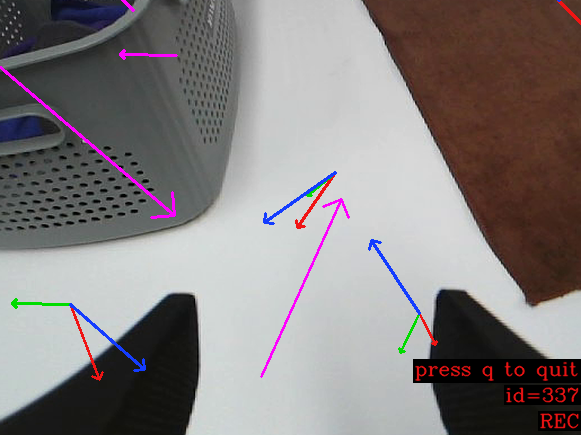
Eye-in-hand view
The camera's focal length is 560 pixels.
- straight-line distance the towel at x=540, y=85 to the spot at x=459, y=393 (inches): 18
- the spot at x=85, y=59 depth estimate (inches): 12
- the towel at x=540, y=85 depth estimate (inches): 19
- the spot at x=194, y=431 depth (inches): 14
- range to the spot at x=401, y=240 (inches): 17
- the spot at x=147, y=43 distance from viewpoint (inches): 13
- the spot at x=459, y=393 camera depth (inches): 4
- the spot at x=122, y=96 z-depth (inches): 14
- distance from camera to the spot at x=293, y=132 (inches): 20
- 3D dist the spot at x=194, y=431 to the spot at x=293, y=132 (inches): 10
